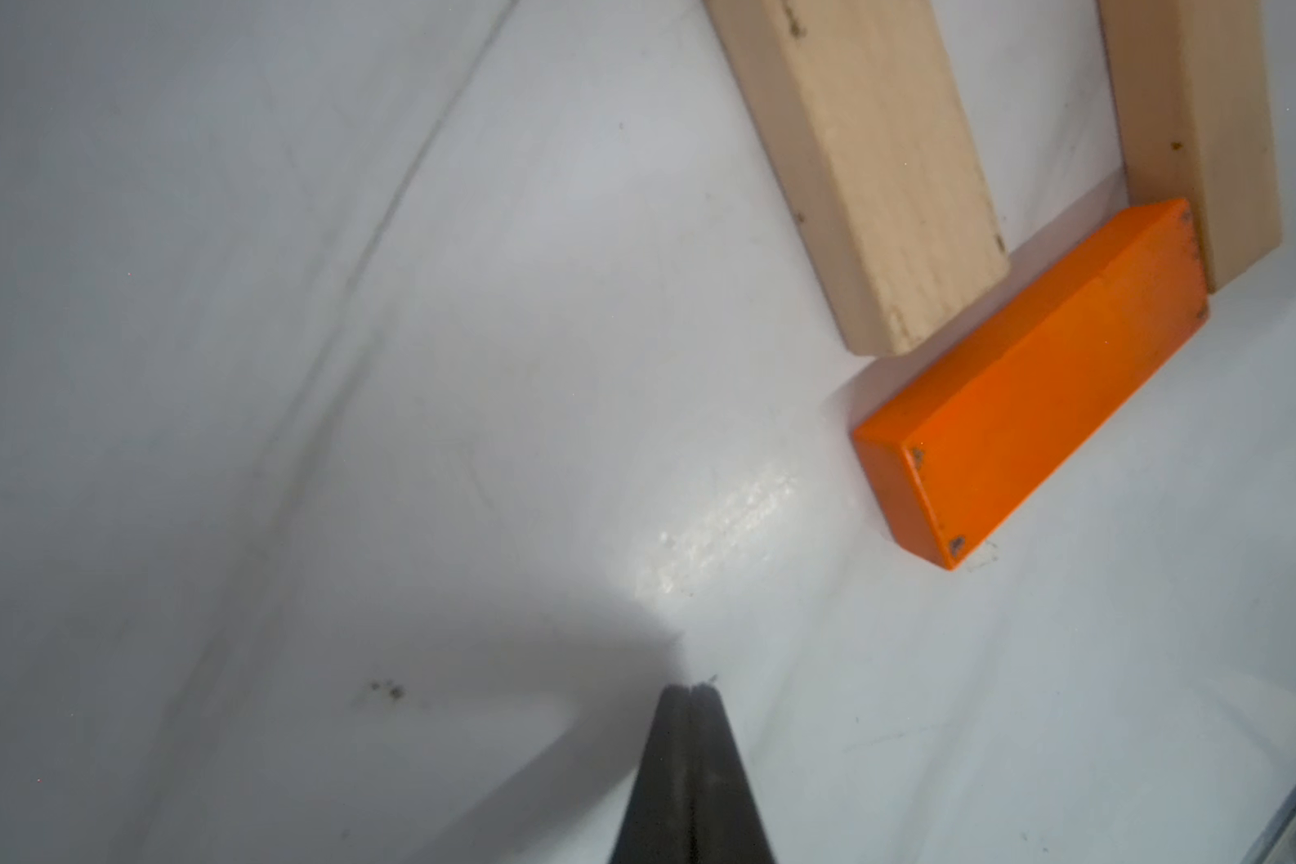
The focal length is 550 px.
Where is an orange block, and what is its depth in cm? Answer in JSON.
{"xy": [967, 440], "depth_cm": 10.1}
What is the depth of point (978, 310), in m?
0.115
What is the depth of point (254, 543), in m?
0.072
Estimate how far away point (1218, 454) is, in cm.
15.7
